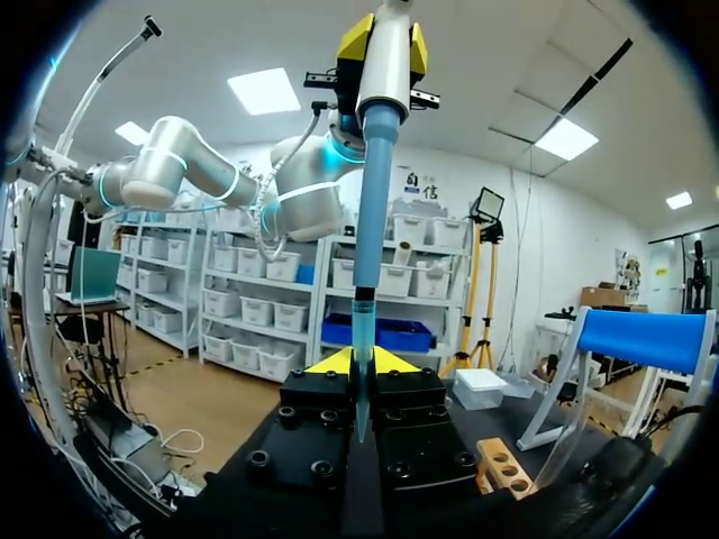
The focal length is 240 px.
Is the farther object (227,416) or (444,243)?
(444,243)

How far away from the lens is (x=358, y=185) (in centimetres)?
242.8

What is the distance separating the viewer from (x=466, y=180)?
240.8 cm

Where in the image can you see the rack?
[500, 465]

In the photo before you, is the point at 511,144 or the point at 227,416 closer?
the point at 227,416

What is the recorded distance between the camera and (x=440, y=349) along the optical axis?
1793 mm

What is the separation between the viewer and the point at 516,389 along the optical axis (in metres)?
0.474

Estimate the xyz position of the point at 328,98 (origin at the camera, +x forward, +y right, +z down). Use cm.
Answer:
(180.9, -33.2, -153.0)

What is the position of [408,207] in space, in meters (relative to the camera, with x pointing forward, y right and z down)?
(2.391, 0.457, -0.575)

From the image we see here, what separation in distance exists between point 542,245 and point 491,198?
140.1cm

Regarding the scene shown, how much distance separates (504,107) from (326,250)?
80.63 inches

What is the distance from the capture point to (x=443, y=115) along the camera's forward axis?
1.846 m

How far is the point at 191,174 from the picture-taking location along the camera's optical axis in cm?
38.9

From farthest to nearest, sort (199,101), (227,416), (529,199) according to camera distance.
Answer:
(529,199)
(199,101)
(227,416)

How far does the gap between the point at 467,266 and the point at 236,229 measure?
6.599 ft

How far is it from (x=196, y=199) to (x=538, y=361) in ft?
13.945

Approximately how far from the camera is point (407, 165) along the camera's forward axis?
8.032ft

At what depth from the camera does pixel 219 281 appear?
2.367 meters
